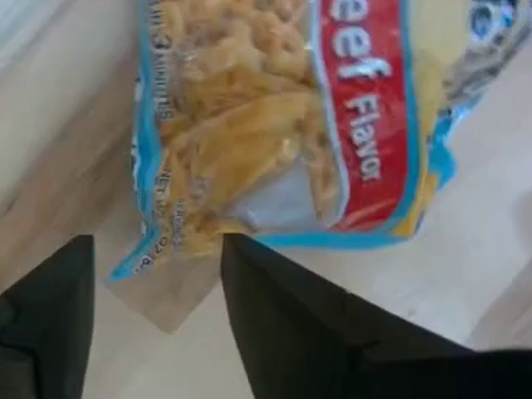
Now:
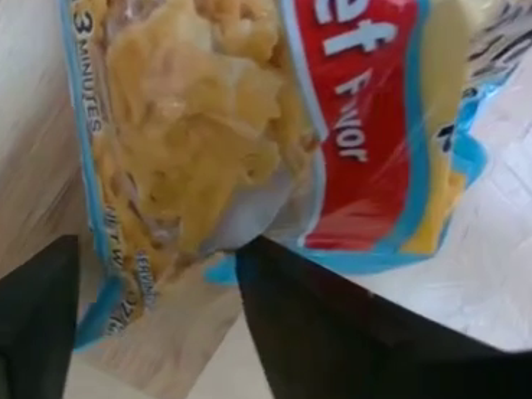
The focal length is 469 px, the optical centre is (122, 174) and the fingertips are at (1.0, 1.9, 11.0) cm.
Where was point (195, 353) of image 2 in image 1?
[190, 295]
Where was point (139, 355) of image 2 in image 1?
[148, 289]
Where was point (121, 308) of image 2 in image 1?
[154, 248]
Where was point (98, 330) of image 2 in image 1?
[134, 264]
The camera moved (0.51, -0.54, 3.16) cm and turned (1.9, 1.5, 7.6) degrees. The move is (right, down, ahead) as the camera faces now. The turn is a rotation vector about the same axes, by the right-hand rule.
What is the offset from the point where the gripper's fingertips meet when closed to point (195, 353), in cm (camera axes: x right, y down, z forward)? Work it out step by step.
In image 1: (190, 295)
Lens distortion: small
Without the rotation = (190, 295) rotated by (-1.9, -1.5, -7.6) degrees = (195, 302)
Parallax in y = 302 - 353 = -51 px
Pixels from centre = 302 - 174 = 128 px
Depth = (focal length * move down - pixels from centre * move ahead) / parallax = (469 * (-0.54) - 128 * 3.16) / (-51) = (-253.26 - 404.48) / (-51) = -657.74 / (-51) = 12.9 cm
Right of the camera = (x - centre x) * depth / focal length = (195 - 122) * 12.9 / 469 = 2.0 cm
Down from the camera = (y - centre y) * depth / focal length = (353 - 174) * 12.9 / 469 = 4.9 cm
From the fingertips = (right, down, depth) - fingertips = (2.0, 4.9, 12.9) - (1.0, 1.9, 11.0) = (1.0, 3.0, 1.9) cm
Between the fingers? no
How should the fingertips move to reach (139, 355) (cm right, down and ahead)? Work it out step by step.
In image 1: (148, 289)
Lens distortion: small
Without the rotation = (148, 289) rotated by (-1.9, -1.5, -7.6) degrees = (152, 302)
Parallax in y = 302 - 355 = -53 px
Pixels from centre = 302 - 174 = 128 px
Depth = (focal length * move down - pixels from centre * move ahead) / parallax = (469 * (-0.54) - 128 * 3.16) / (-53) = (-253.26 - 404.48) / (-53) = -657.74 / (-53) = 12.4 cm
Right of the camera = (x - centre x) * depth / focal length = (139 - 122) * 12.4 / 469 = 0.4 cm
Down from the camera = (y - centre y) * depth / focal length = (355 - 174) * 12.4 / 469 = 4.8 cm
From the fingertips = (right, down, depth) - fingertips = (0.4, 4.8, 12.4) - (1.0, 1.9, 11.0) = (-0.6, 2.9, 1.4) cm
Between the fingers? no
